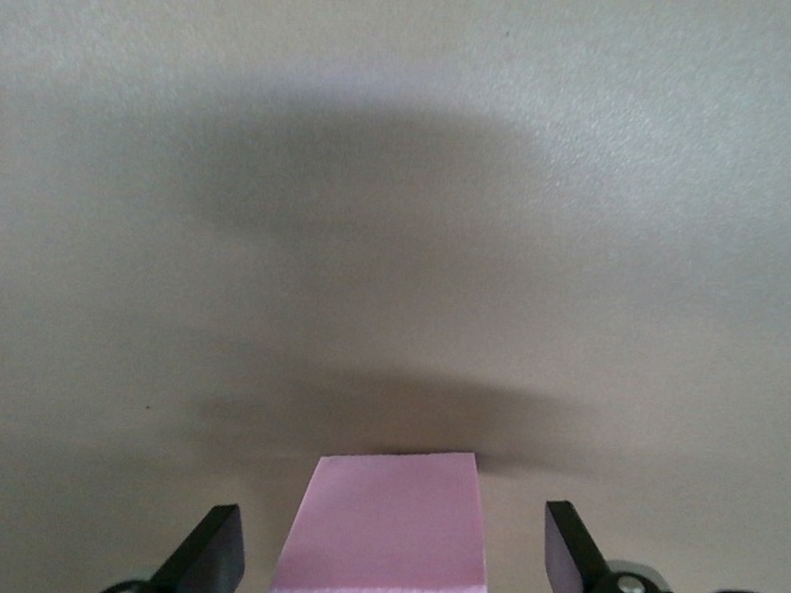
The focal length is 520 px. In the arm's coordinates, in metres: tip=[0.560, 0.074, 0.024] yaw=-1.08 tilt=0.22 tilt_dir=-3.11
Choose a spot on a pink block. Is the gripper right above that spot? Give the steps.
Pink block: pixel (388, 547)
Spot straight below the gripper: (395, 509)
Gap right in the picture ≈ 0.002 m
Gap up in the picture ≈ 0.006 m (measured parallel to the ground, though from here the point appears below the landing spot)
Picture right, in the arm's axes = (cos(yaw), sin(yaw)) = (cos(-1.08), sin(-1.08)) = (0.471, -0.882)
Picture up, in the arm's axes = (-sin(yaw), cos(yaw)) = (0.882, 0.471)
Move = gap right · picture right + gap up · picture up = 0.002 · (0.471, -0.882) + 0.006 · (0.882, 0.471) = (0.006, 0.001) m
Goal = tip + move = (0.560, 0.074) + (0.006, 0.001) = (0.566, 0.075) m
Length of the move = √(0.006² + 0.001²) = 0.006 m
Lined up (within 0.02 m)? 0.006 < 0.02, so yes
